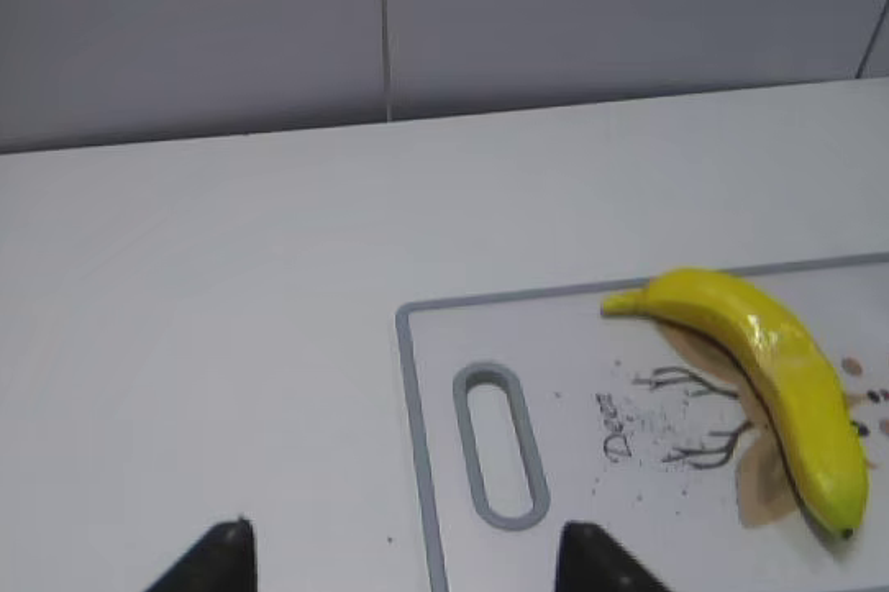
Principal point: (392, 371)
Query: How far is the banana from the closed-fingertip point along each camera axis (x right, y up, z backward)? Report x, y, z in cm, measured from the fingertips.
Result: (21.4, 2.8, -31.7)
